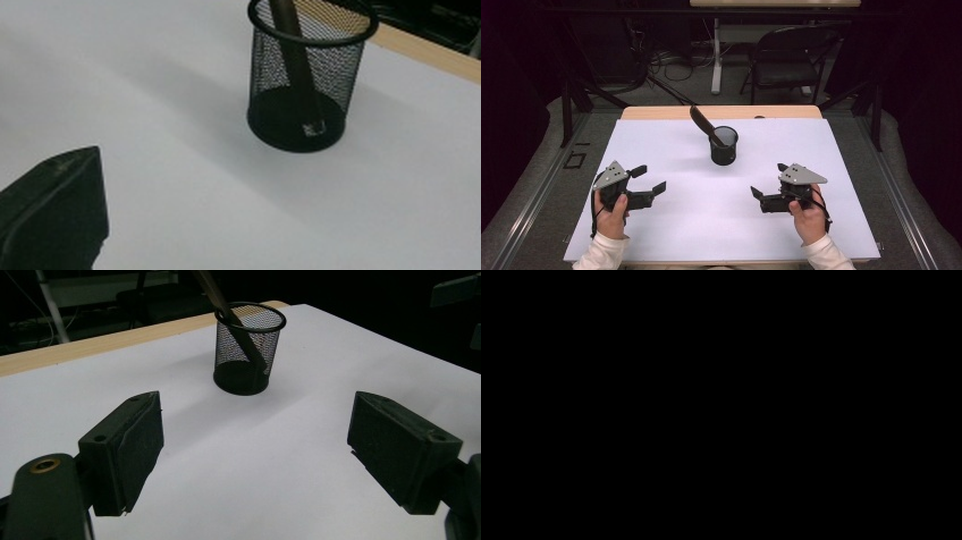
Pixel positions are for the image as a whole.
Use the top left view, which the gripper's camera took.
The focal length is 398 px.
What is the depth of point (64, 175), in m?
0.071
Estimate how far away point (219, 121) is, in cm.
33.1
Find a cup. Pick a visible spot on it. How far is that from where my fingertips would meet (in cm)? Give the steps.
Where the fingertips would meet: pixel (289, 159), depth ~ 11.2 cm
Cup: pixel (310, 70), depth ~ 25.9 cm
Ahead = object depth - fingertip depth = 25.9 - 11.2 = 14.7 cm
Right of the fingertips ~ 2.6 cm
Down from the fingertips ~ -5.0 cm
Total distance = sqrt(ahead**2 + right**2 + down**2) = sqrt(14.7**2 + 2.6**2 + (-5.0)**2) = 15.7 cm
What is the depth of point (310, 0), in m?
0.309
